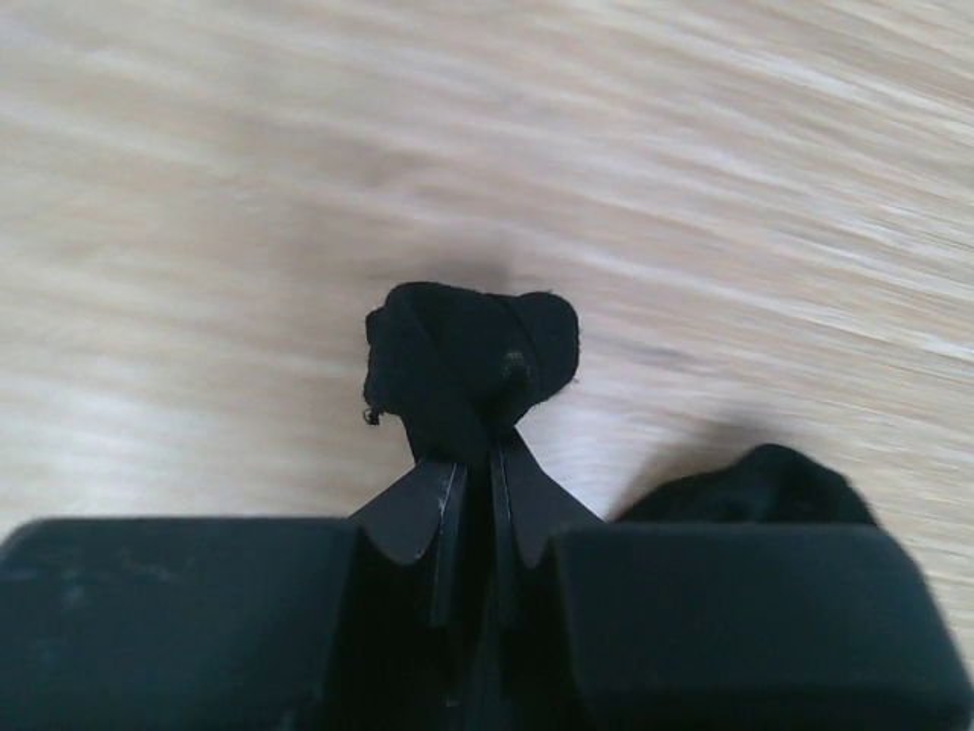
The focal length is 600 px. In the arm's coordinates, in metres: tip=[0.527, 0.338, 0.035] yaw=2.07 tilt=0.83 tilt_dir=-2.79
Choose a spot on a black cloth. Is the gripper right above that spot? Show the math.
Black cloth: pixel (461, 358)
Going straight down, the gripper lands at: (473, 430)
Error right in the image ≈ -0.007 m
Error up in the image ≈ 0.021 m
Image right, in the arm's axes = (cos(yaw), sin(yaw)) = (cos(2.07), sin(2.07)) = (-0.479, 0.878)
Image up, in the arm's axes = (-sin(yaw), cos(yaw)) = (-0.878, -0.479)
Move = error right * image right + error up * image up = -0.007 * (-0.479, 0.878) + 0.021 * (-0.878, -0.479) = (-0.015, -0.016) m
Target = tip + move = (0.527, 0.338) + (-0.015, -0.016) = (0.512, 0.322) m
Length of the move = sqrt((-0.015)^2 + (-0.016)^2) = 0.022 m
Lined up (within 0.02 m)? 0.022 >= 0.02, so no
